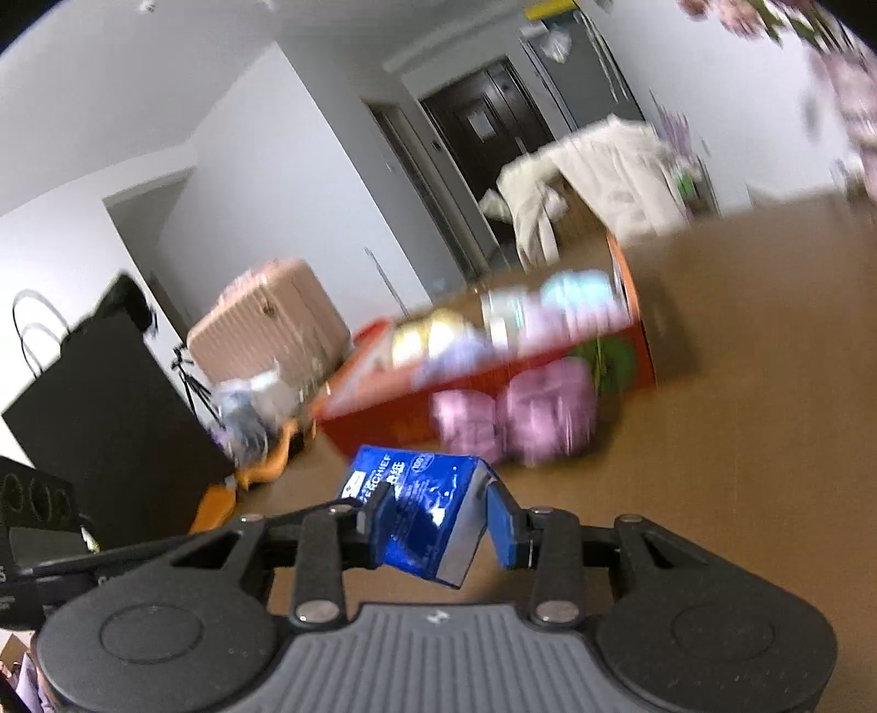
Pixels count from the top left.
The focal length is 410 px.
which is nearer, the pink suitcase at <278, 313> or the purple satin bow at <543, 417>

Pretty sure it's the purple satin bow.

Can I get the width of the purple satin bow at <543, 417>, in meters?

Roughly 0.059 m.

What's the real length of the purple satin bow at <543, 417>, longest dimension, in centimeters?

It's about 11.9 cm long.

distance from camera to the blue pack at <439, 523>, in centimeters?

13.7 cm.

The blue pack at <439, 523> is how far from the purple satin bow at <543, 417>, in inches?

That's roughly 5.8 in.

